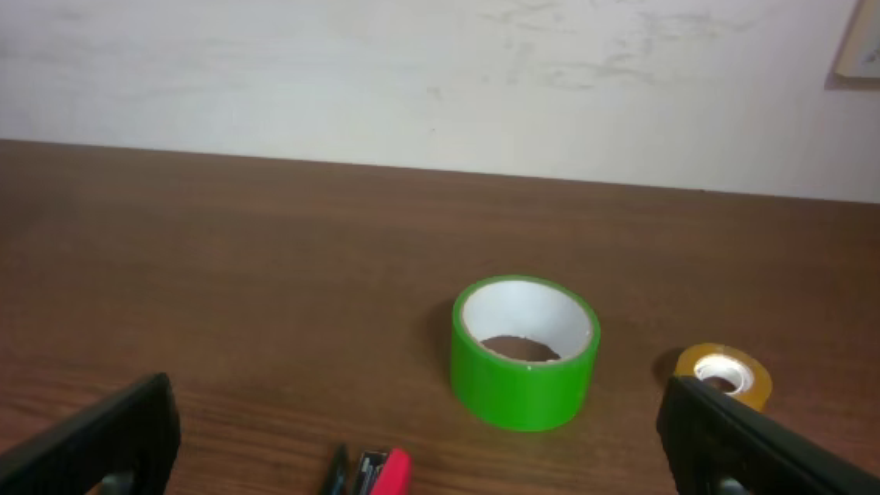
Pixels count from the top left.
Which direction, right or left, should a viewer glance to move from the yellow tape roll at (717,363) over to the green tape roll at (525,394) in this picture?

Left.

If I nudge the yellow tape roll at (717,363) horizontally to increase its separation from the gripper, does it move right or left?

Right.

